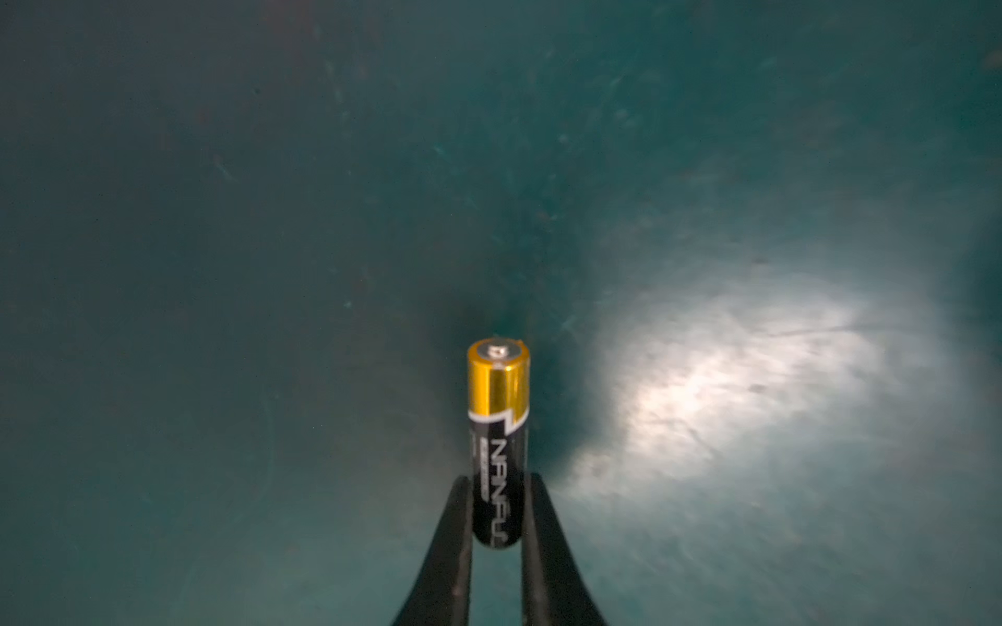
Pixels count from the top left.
[request] Sanity check: how long is the battery really? Reply in plain English.
[reply] The maximum extent of the battery is roughly 5.0cm.
[request] Can I get the width of the battery? Reply in plain English.
[reply] The battery measures 1.3cm across.
[request] what is distance of the battery to the camera
Reply in plain English.
[reply] The distance between the lens and the battery is 7.7cm.
